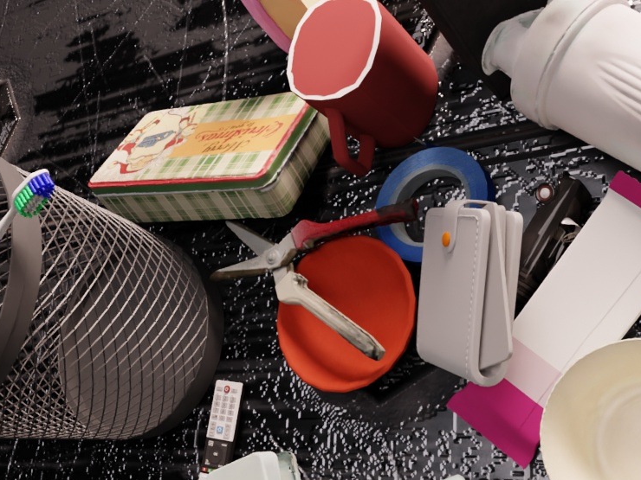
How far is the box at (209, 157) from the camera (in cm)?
69.2
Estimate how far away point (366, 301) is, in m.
0.60
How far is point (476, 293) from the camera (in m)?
0.51
